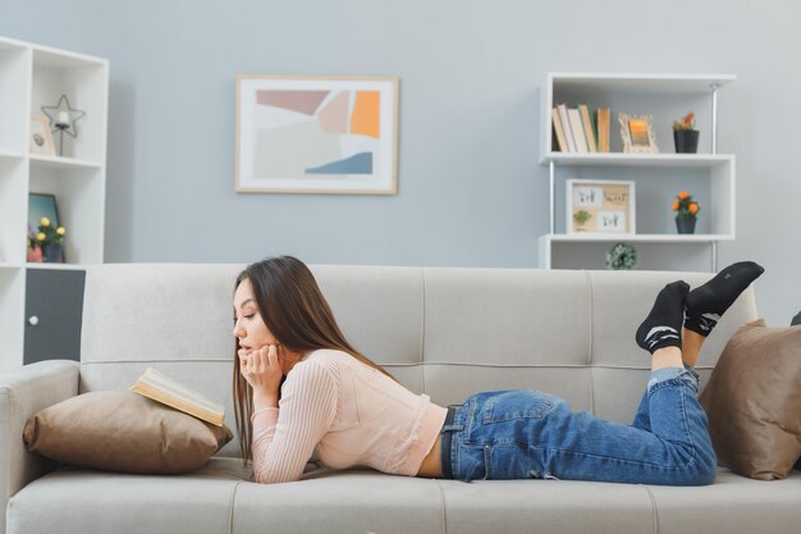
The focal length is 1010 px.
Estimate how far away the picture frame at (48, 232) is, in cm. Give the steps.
Edges: (46, 193), (46, 262)
Actual size ~ 27.9 cm
Size in the image = 262 - 193 = 69 px
Depth = focal length * actual size / size in the image = 1010 * 27.9 / 69 = 408.4 cm
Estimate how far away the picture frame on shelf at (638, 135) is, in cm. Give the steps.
Edges: (618, 114), (658, 152)
Actual size ~ 22.2 cm
Size in the image = sqrt((658 - 618)**2 + (152 - 114)**2) = 55 px
Depth = focal length * actual size / size in the image = 1010 * 22.2 / 55 = 407.7 cm
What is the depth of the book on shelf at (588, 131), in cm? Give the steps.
Edges: (582, 104), (594, 152)
Actual size ~ 19.5 cm
Size in the image = sqrt((594 - 582)**2 + (152 - 104)**2) = 49 px
Depth = focal length * actual size / size in the image = 1010 * 19.5 / 49 = 401.9 cm
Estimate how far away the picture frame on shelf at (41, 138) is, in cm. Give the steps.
Edges: (42, 115), (43, 155)
Actual size ~ 15.9 cm
Size in the image = sqrt((43 - 42)**2 + (155 - 115)**2) = 40 px
Depth = focal length * actual size / size in the image = 1010 * 15.9 / 40 = 401.5 cm
